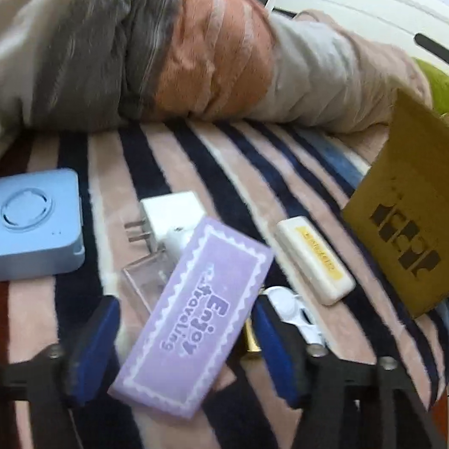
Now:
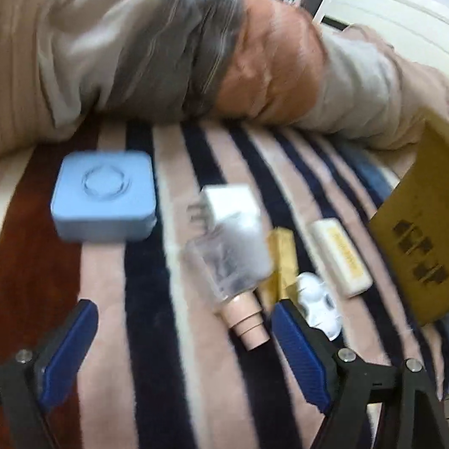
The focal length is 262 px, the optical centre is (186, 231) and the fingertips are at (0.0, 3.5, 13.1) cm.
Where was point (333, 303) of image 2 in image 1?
[312, 317]
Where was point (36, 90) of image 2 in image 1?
out of view
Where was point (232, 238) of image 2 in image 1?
[177, 256]
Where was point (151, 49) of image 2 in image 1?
[71, 48]
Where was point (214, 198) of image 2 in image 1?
[152, 211]
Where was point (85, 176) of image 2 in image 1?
[4, 204]
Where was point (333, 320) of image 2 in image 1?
[315, 337]
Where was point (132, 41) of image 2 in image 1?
[47, 42]
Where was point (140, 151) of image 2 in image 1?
[66, 167]
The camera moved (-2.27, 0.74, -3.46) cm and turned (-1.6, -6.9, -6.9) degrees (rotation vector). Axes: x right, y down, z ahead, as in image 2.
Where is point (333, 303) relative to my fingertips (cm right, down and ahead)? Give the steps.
In image 1: (312, 317)
Lens distortion: large, but it mostly cancels out here
Without the rotation = (312, 317) rotated by (1.6, 6.9, 6.9) degrees = (340, 332)
Parallax in y = 332 - 303 = 29 px
Pixels from centre = 332 - 231 = 101 px
Depth = (focal length · move down - pixels from centre · move ahead) / parallax = (262 · 0.74 - 101 · (-3.46)) / 29 = (193.88 - (-349.46)) / 29 = 543.34 / 29 = 18.7 cm
Right of the camera ≈ 12.3 cm
Down from the camera ≈ 6.0 cm
Offset = (right, down, depth) - fingertips = (12.3, 6.0, 18.7) - (0.0, 3.5, 13.1) = (12.3, 2.5, 5.6) cm
Between the fingers? no
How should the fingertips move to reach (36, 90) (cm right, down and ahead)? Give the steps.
In image 1: out of view, so can't triangulate
Depth by eye ≈ 16.5 cm
Right of the camera ≈ -12.2 cm
Down from the camera ≈ -11.5 cm
Offset = (right, down, depth) - fingertips = (-12.2, -11.5, 16.5) - (0.0, 3.5, 13.1) = (-12.2, -15.0, 3.4) cm
Between the fingers? no
